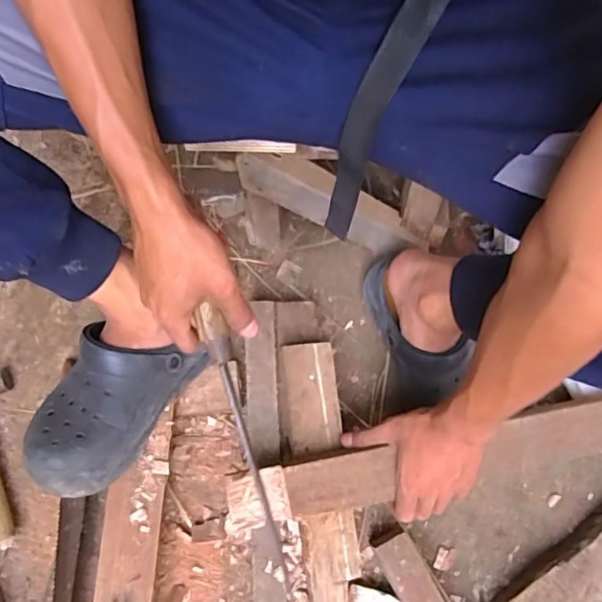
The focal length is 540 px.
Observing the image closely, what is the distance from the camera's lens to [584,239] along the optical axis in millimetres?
289

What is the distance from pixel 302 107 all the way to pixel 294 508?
1.220ft

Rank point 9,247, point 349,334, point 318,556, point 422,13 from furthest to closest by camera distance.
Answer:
point 349,334 > point 318,556 > point 9,247 > point 422,13

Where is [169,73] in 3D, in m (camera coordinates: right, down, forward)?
(-0.097, -0.165, 0.418)

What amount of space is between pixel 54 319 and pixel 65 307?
22 mm

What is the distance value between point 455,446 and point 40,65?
46.3cm

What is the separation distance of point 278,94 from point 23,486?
1.834ft

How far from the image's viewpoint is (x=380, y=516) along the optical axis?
0.64m

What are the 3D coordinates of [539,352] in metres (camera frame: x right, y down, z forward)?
(0.148, 0.034, 0.345)

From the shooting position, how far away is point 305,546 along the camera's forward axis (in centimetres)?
57.1

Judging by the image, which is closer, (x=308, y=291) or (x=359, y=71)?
(x=359, y=71)

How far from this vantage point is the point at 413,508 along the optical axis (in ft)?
1.78

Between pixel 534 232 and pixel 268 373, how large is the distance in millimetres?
388

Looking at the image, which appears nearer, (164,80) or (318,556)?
(164,80)

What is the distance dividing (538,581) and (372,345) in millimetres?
336

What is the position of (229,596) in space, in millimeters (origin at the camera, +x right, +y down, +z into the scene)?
(-86, 355, 608)

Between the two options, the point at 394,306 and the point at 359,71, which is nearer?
the point at 359,71

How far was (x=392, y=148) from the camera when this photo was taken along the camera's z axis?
0.41 m

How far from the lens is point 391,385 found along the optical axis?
27.45 inches

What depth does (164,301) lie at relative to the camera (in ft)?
1.33

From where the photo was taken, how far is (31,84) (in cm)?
37.8

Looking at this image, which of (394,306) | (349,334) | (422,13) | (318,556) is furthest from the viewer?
(349,334)

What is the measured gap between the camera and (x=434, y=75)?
370 mm
